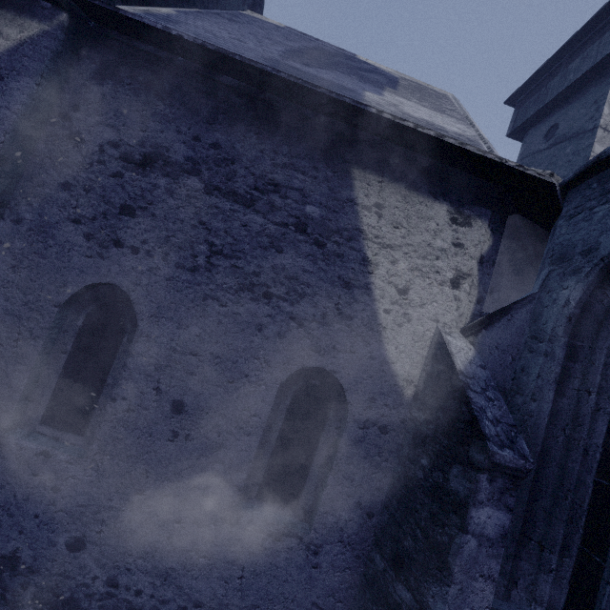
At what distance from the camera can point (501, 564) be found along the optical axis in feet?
10.4

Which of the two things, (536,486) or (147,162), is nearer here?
(536,486)

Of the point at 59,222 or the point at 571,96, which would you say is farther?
the point at 571,96

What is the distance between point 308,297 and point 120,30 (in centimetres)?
427

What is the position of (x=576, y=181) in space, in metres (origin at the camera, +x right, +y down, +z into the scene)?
(3.45, -1.57, 3.88)

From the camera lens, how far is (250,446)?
3842 mm

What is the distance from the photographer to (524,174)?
3656 mm

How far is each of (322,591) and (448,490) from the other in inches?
84.4

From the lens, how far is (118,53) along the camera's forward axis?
4043 mm

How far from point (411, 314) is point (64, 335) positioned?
4563mm

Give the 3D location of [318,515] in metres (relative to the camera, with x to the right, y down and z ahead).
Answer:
(0.17, 2.65, 3.85)

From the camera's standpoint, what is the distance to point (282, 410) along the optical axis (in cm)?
410

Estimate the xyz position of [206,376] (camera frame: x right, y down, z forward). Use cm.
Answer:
(-125, 91, 386)

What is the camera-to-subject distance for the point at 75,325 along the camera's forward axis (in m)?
3.98

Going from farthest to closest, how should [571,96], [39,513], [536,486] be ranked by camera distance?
[571,96] > [39,513] > [536,486]

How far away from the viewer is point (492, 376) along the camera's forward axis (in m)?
3.97

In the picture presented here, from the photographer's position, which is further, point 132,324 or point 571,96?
point 571,96

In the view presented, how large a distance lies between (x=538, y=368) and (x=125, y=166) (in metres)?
5.60

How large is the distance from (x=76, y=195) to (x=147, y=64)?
6.53 feet

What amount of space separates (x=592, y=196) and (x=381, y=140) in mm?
2593

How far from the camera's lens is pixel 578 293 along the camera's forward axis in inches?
132

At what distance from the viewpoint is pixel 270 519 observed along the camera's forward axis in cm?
382

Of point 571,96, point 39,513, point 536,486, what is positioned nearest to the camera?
point 536,486
